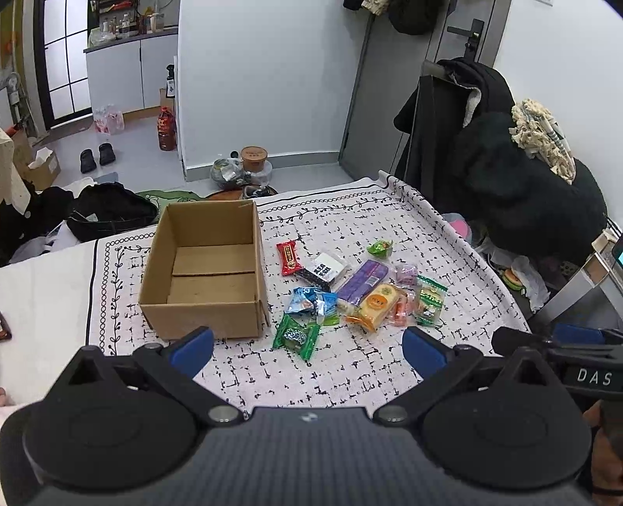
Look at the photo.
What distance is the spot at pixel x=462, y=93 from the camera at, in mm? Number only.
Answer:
541
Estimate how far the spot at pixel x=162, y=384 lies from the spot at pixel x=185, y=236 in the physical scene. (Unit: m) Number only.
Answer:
0.451
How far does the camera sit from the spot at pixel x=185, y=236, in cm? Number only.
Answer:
47.7
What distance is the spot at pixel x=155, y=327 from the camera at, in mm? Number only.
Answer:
330
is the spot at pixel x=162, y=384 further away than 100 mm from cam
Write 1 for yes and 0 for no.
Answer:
0
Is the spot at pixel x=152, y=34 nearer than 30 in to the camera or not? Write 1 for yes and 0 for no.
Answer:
0
